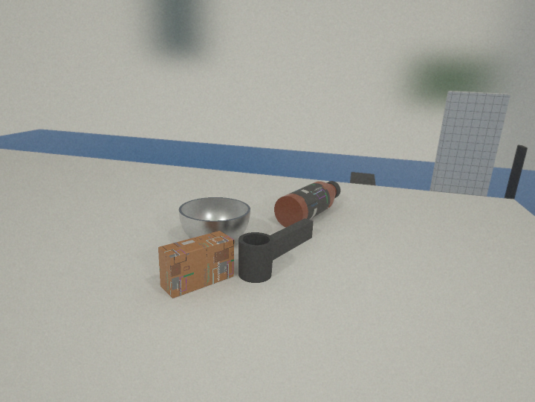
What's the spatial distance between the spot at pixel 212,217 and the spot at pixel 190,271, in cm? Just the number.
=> 15.5
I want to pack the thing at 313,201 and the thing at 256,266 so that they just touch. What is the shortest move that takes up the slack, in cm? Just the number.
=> 11.7
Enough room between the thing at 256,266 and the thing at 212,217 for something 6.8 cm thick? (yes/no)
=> no
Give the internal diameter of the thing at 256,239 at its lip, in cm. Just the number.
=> 2.9
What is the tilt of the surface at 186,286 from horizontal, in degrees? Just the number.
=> 90
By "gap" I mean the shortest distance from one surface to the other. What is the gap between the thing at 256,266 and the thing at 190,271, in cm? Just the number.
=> 0.5
